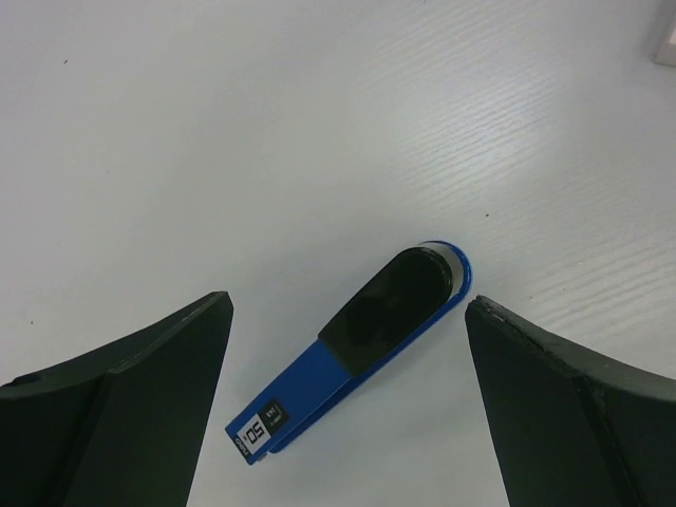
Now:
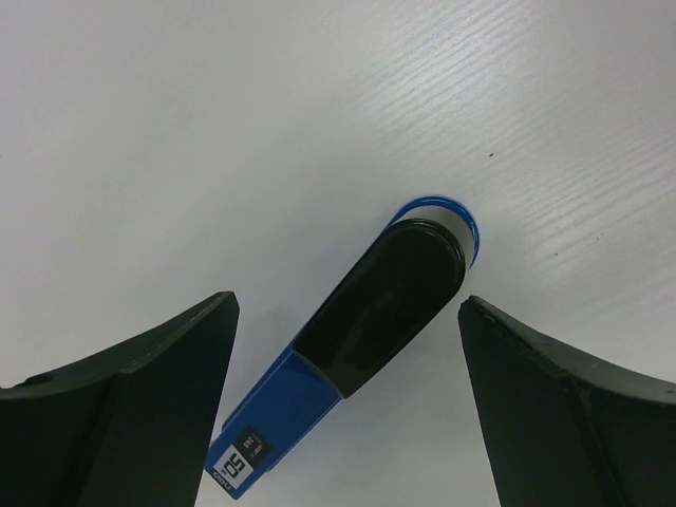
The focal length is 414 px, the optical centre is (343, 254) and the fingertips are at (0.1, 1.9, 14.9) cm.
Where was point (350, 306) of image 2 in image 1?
[366, 306]
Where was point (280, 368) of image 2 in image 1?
[305, 352]
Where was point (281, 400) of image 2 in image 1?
[303, 378]
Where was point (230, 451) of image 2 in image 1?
[254, 419]
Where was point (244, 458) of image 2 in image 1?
[264, 426]
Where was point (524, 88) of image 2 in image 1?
[519, 167]
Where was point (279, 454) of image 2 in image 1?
[295, 424]
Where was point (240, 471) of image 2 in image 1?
[259, 438]
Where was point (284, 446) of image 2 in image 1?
[300, 417]
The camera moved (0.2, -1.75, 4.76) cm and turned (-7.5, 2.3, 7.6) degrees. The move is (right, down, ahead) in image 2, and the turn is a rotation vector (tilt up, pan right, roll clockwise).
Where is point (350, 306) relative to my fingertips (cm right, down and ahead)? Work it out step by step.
Match in image 1: (366, 306)
Lens distortion: small
With the camera's turn undone = (366, 306) rotated by (7.5, -2.3, -7.6) degrees = (352, 249)
Shift in y = 249 - 306 = -57 px
Pixels from centre = 249 - 254 = -5 px
Depth = (focal length * move down - pixels from centre * move ahead) / shift = (414 * (-1.75) - (-5) * 4.76) / (-57) = (-724.5 - (-23.8)) / (-57) = -700.7 / (-57) = 12.3 cm
Right of the camera = (x - centre x) * depth / focal length = (350 - 343) * 12.3 / 414 = 0.2 cm
Down from the camera = (y - centre y) * depth / focal length = (306 - 254) * 12.3 / 414 = 1.5 cm
Offset = (right, down, depth) - fingertips = (0.2, 1.5, 12.3) - (0.1, 1.9, 14.9) = (0.1, -0.4, -2.6) cm
Would closing now pinch that exact spot? no
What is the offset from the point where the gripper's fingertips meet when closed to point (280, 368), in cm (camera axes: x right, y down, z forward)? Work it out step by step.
Match in image 1: (305, 352)
Lens distortion: small
With the camera's turn undone = (305, 352) rotated by (7.5, -2.3, -7.6) degrees = (299, 302)
Shift in y = 302 - 368 = -66 px
Pixels from centre = 302 - 254 = 48 px
Depth = (focal length * move down - pixels from centre * move ahead) / shift = (414 * (-1.75) - 48 * 4.76) / (-66) = (-724.5 - 228.48) / (-66) = -952.98 / (-66) = 14.4 cm
Right of the camera = (x - centre x) * depth / focal length = (280 - 343) * 14.4 / 414 = -2.2 cm
Down from the camera = (y - centre y) * depth / focal length = (368 - 254) * 14.4 / 414 = 4.0 cm
Offset = (right, down, depth) - fingertips = (-2.2, 4.0, 14.4) - (0.1, 1.9, 14.9) = (-2.3, 2.1, -0.5) cm
Would closing now pinch that exact spot? maybe
